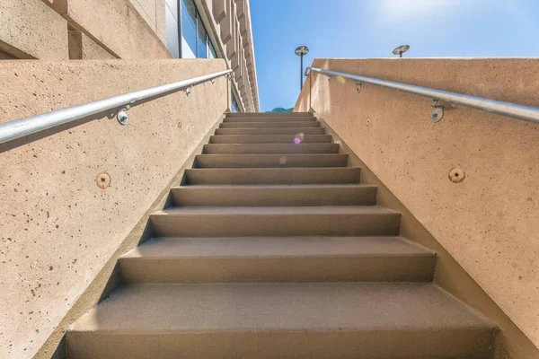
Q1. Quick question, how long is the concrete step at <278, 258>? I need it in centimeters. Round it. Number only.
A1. 153

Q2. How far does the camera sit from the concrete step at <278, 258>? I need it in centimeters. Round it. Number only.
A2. 132

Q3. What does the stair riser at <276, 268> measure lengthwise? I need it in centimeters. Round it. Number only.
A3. 150

